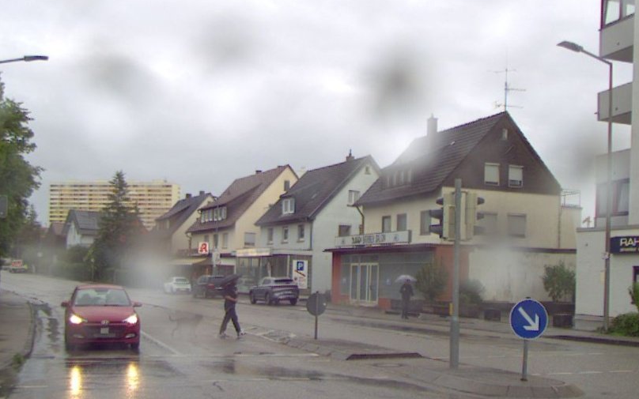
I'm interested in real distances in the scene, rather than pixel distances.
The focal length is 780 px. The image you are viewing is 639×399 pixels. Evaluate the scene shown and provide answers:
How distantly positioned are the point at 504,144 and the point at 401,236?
847cm

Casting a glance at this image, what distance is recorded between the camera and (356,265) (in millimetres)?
46605

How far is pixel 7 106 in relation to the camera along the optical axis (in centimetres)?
3017

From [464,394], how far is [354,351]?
4479 millimetres

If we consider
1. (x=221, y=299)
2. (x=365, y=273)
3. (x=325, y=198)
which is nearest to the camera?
(x=221, y=299)

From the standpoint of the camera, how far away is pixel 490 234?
43680 mm

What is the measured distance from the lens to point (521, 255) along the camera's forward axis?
4080 cm

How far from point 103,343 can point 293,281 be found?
39.9 metres

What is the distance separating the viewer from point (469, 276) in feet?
127

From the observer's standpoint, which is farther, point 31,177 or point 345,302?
point 345,302

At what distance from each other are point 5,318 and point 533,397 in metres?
17.5

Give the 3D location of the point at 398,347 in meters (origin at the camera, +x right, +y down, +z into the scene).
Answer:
(1.71, 3.10, 16.82)

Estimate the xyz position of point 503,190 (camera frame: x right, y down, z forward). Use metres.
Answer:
(10.15, -0.39, 44.21)

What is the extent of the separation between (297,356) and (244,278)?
159 ft

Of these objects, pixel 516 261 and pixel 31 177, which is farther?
pixel 516 261

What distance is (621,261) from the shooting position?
3033 centimetres

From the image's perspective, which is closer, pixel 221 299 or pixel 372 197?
pixel 221 299

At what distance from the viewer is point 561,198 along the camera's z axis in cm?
4565

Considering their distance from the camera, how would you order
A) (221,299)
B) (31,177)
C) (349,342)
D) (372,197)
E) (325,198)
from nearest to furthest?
1. (349,342)
2. (221,299)
3. (31,177)
4. (372,197)
5. (325,198)

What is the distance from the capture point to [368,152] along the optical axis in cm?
6055

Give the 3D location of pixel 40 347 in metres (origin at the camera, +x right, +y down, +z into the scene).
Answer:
(-5.99, 3.03, 16.16)

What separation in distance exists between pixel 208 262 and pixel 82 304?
5546 centimetres

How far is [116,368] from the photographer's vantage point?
17.5 meters
